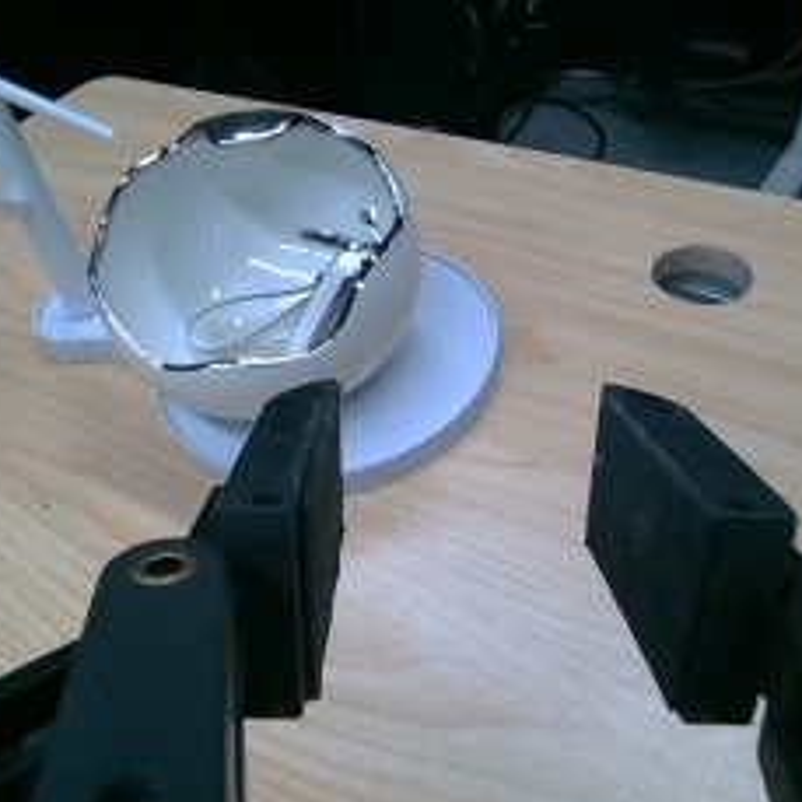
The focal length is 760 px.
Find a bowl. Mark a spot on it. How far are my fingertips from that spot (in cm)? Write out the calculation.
Where the fingertips would meet: pixel (465, 464), depth ≈ 11.2 cm
Bowl: pixel (253, 271), depth ≈ 36.1 cm
Forward = object depth - fingertip depth = 36.1 - 11.2 = 24.9 cm
Right of the fingertips ≈ -8.0 cm
Down from the fingertips ≈ -7.7 cm
Total distance = √(forward² + right² + down²) = √(24.9² + (-8.0)² + (-7.7)²) = 27.3 cm
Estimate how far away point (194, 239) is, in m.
0.36
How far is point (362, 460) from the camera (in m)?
0.32
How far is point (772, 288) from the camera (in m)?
0.38
